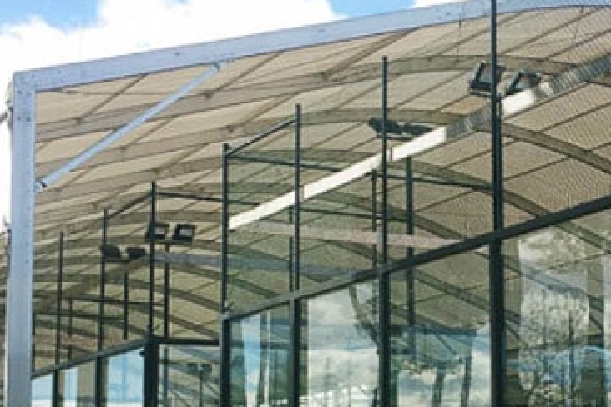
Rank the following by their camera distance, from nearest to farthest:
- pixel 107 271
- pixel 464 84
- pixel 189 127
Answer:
pixel 464 84, pixel 189 127, pixel 107 271

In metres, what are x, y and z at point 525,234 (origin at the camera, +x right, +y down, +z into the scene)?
(2.10, 0.29, 13.68)

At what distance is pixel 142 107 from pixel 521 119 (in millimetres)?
6891

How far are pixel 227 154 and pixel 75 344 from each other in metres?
8.71

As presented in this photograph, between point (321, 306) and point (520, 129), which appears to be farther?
point (321, 306)

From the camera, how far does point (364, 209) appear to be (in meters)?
16.8

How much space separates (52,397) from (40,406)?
1.73 feet

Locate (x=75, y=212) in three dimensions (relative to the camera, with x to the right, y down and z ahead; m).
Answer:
(-4.22, 0.17, 26.90)

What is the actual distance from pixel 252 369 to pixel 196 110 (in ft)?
12.7

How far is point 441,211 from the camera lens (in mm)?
15272

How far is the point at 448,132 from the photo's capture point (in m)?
15.6

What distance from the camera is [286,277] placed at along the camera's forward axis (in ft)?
59.7

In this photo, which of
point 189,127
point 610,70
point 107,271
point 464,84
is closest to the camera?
point 610,70

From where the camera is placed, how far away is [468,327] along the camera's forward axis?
1447 centimetres

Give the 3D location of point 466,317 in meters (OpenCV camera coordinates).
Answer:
(1.63, 1.16, 14.50)

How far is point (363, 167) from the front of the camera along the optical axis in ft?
56.0

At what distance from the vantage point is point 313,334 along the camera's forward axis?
17331 millimetres

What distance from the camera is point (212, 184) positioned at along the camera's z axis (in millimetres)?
25230

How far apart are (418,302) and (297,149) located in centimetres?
402

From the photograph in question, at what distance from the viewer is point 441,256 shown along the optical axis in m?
15.0

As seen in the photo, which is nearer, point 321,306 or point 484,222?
point 484,222

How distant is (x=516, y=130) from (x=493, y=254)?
1316 millimetres

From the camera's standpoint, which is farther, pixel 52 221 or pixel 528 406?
pixel 52 221
